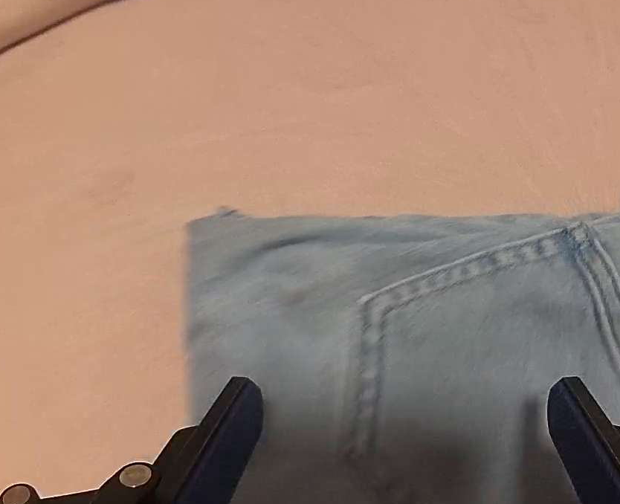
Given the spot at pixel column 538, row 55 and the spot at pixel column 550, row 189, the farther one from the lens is the spot at pixel column 538, row 55.
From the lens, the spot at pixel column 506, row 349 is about 0.121 m away.
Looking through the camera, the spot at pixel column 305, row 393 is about 0.127 m away.
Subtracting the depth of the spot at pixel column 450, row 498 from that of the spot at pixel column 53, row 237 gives 0.105 m.
